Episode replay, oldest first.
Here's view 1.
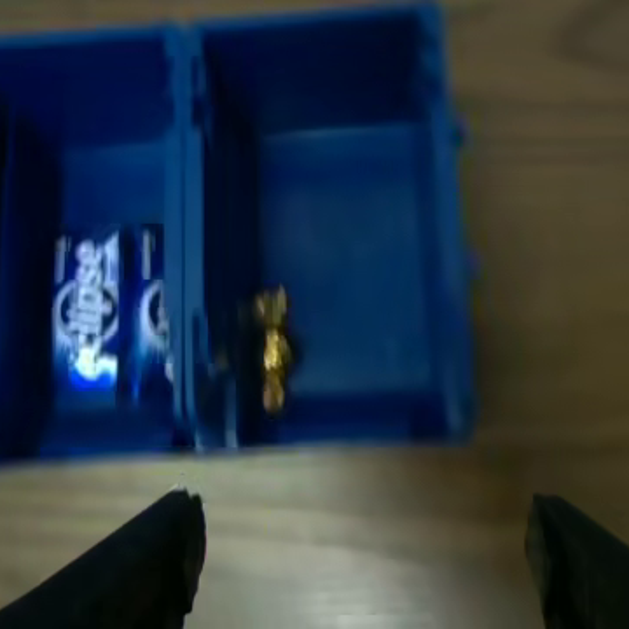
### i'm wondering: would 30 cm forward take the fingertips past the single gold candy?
yep

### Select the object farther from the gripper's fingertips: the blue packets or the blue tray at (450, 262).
the blue packets

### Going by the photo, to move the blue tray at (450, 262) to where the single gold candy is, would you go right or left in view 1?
left

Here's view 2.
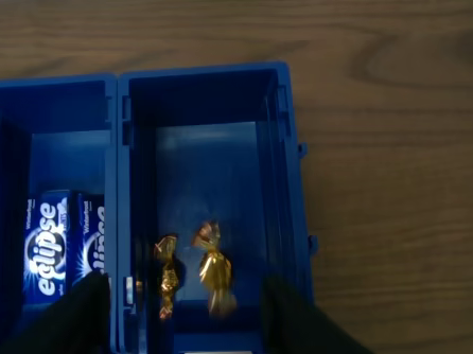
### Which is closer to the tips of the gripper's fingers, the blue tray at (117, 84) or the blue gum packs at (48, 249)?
the blue tray

